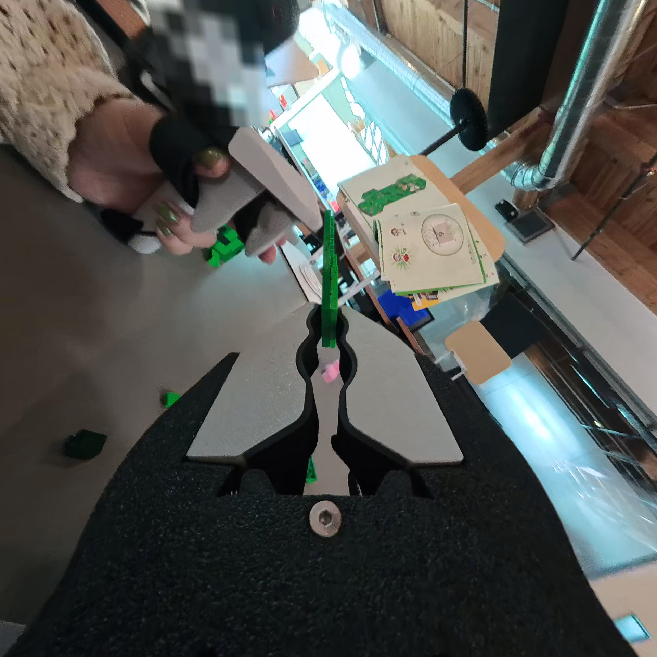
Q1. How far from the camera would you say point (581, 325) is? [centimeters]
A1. 317.0 cm

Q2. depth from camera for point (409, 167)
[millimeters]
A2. 635 mm

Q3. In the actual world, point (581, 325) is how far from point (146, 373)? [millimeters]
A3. 4261 mm

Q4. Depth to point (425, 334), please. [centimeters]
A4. 395.7 cm

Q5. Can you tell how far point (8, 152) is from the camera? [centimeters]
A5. 16.0 cm

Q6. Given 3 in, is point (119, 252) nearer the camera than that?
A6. no

